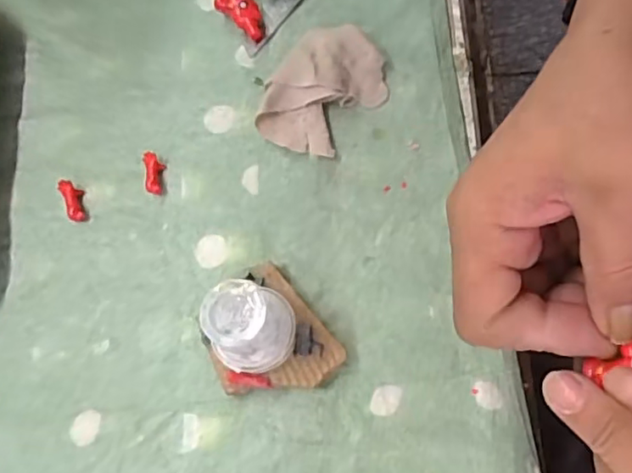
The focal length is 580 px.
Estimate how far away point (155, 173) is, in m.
0.309
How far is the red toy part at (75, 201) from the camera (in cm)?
30.9
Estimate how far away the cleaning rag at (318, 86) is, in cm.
31.9
